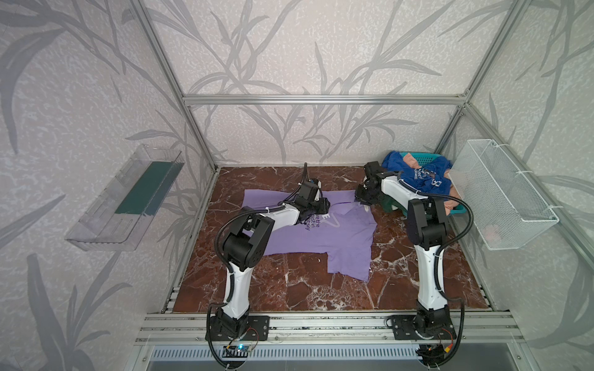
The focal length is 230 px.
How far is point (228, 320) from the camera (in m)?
0.641
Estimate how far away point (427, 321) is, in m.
0.655
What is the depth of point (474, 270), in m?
0.919
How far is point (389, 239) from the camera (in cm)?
96.7
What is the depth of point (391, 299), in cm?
81.5
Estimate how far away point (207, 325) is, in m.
0.713
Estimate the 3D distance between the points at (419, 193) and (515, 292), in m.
0.510
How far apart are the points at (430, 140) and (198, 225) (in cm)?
120.8
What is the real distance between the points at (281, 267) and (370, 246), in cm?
36.8
